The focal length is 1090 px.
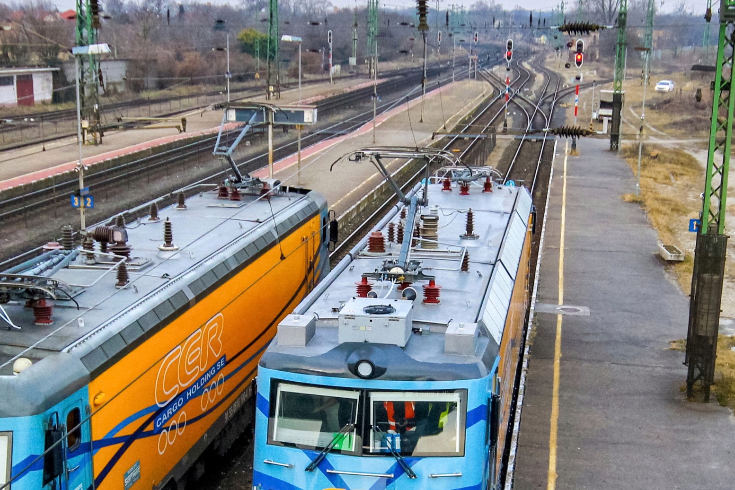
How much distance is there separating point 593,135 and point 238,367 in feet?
144

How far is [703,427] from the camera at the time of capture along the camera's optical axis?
18.4m

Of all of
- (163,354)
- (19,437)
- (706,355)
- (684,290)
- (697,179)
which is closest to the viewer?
(19,437)

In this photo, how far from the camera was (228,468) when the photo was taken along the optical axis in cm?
1637

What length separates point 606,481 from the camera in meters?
16.0

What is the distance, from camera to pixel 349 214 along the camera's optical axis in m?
34.2

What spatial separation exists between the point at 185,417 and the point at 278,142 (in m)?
43.6

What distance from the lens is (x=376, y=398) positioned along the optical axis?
10.7 metres

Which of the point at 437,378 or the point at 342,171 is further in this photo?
the point at 342,171

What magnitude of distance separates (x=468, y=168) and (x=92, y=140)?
31953 millimetres

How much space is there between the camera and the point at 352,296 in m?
12.8

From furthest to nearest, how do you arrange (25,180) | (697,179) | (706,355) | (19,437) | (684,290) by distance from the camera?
(697,179)
(25,180)
(684,290)
(706,355)
(19,437)

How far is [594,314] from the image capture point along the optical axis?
25504mm

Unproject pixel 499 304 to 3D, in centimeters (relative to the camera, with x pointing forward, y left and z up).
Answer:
(1375, -163, -75)

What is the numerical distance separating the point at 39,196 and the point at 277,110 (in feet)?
49.1

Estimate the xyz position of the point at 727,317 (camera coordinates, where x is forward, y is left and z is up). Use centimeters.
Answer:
(2621, -842, -173)

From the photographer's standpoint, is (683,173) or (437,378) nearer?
(437,378)

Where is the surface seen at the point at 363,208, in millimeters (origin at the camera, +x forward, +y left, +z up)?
(36297, 177, 1171)

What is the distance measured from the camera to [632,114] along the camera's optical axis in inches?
3183

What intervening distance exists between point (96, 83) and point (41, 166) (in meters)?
4.46

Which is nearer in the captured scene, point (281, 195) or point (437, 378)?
point (437, 378)

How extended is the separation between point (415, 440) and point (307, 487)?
3.80ft

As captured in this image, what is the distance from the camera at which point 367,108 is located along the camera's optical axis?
223 feet
